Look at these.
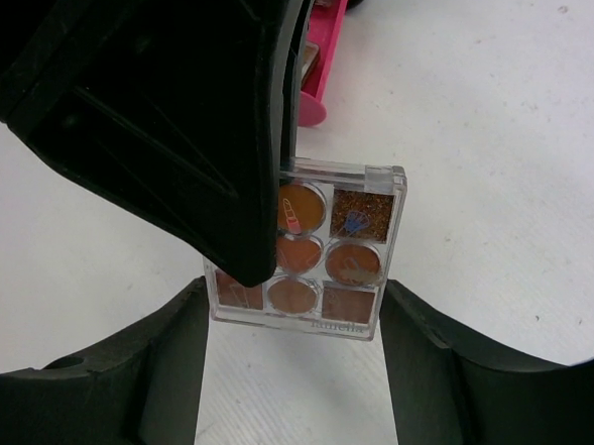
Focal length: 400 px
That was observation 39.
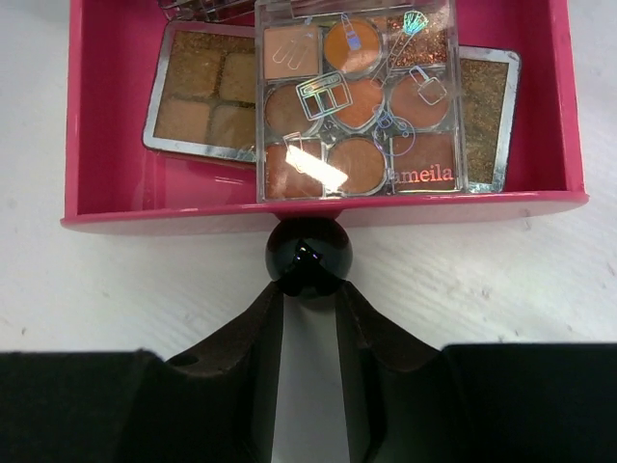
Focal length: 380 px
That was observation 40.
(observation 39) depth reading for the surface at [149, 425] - 3.2 inches
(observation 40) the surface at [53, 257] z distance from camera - 6.8 inches
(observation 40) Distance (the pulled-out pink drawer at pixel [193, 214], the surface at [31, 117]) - 5.1 inches
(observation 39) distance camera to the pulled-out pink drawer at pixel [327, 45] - 12.7 inches
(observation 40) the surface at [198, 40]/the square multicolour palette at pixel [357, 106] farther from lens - the surface at [198, 40]
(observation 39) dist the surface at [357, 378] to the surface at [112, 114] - 9.0 inches
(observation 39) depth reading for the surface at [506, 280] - 10.9 inches
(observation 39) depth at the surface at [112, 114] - 3.6 inches
